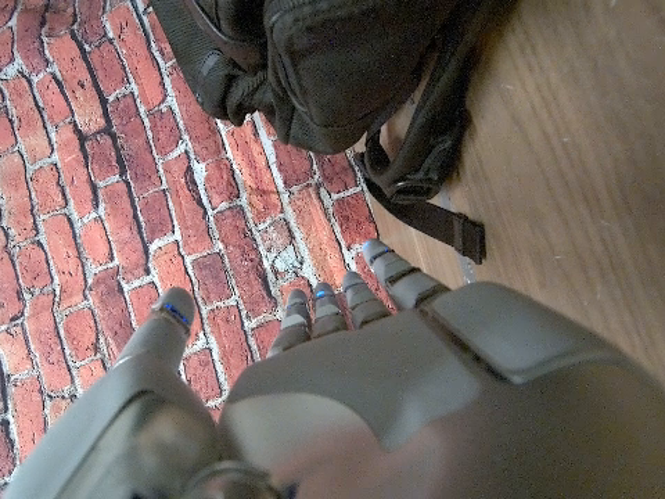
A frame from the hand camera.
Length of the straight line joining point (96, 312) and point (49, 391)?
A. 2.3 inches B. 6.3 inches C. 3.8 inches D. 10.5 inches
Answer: B. 6.3 inches
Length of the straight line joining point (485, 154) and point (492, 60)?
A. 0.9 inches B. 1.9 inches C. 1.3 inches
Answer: B. 1.9 inches
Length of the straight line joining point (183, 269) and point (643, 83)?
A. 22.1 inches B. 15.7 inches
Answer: A. 22.1 inches
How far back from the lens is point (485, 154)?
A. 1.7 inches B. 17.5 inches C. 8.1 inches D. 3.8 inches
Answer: C. 8.1 inches
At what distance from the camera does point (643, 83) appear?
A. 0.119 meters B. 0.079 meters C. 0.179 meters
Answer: A. 0.119 meters
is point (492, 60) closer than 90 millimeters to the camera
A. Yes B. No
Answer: B. No
